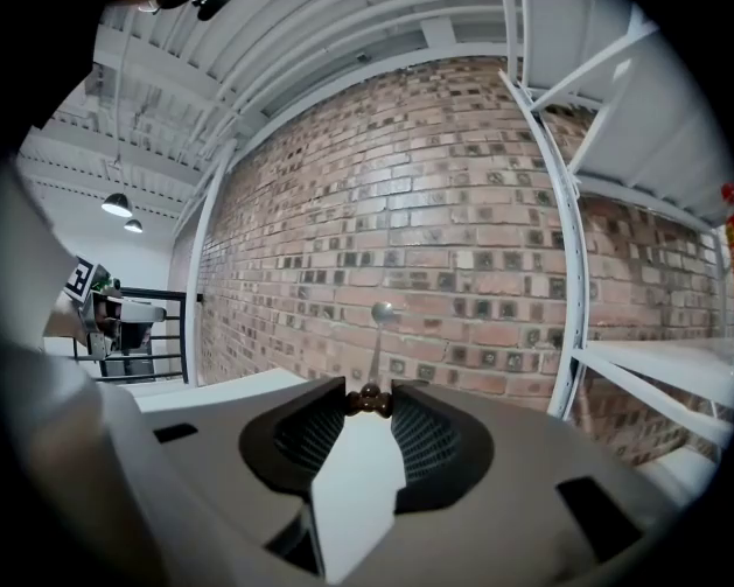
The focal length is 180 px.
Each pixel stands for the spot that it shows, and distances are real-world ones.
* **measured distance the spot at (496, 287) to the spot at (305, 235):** 70.2cm
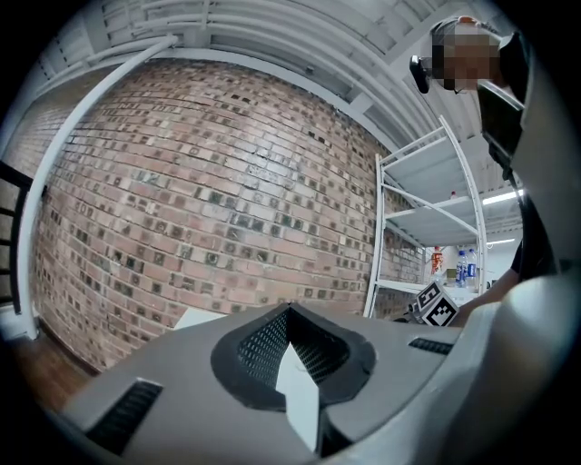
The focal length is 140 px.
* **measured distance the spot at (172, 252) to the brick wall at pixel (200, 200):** 23.9cm
